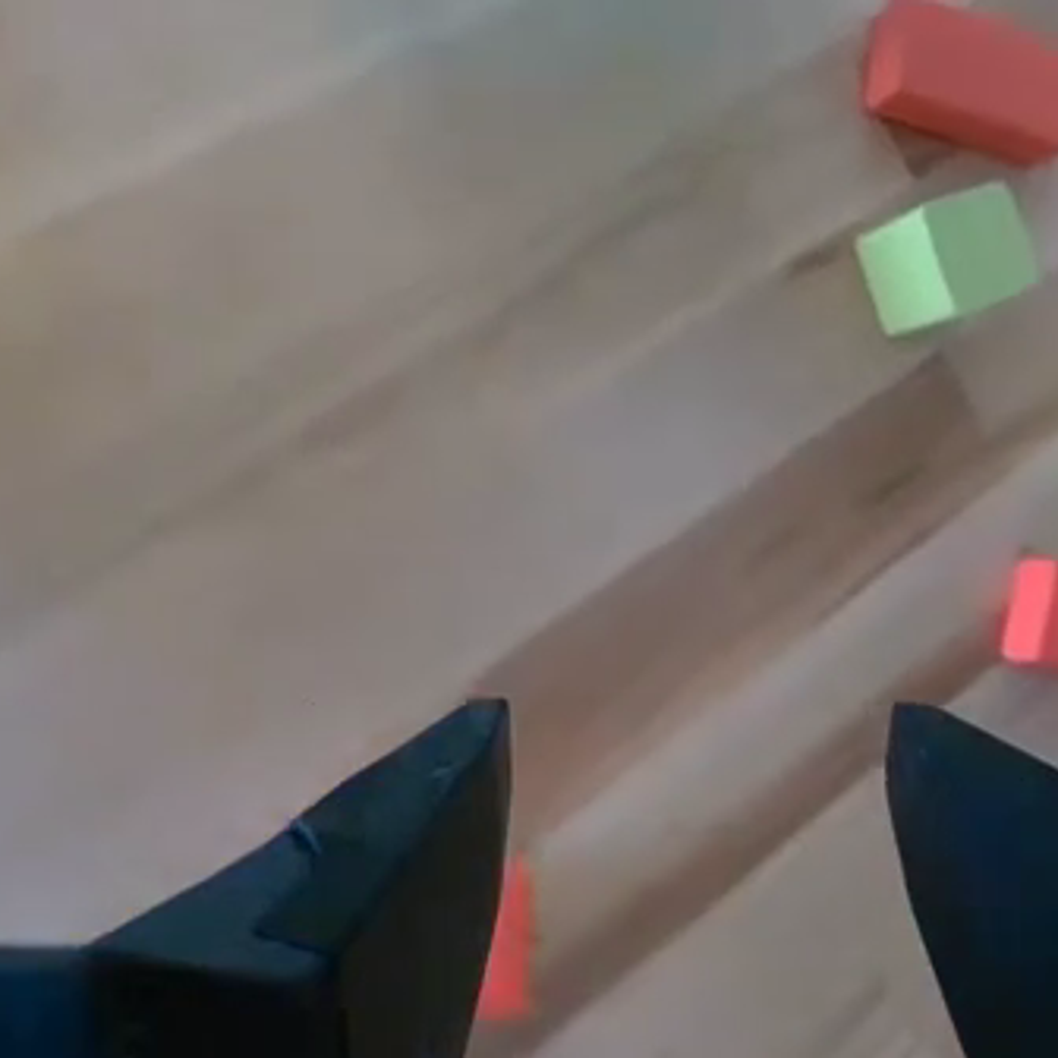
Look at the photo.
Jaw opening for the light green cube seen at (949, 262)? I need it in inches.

Probably around 1.2 in.

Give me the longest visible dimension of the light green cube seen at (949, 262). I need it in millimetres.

around 43 mm

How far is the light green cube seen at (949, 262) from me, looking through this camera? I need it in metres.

Roughly 0.262 m.

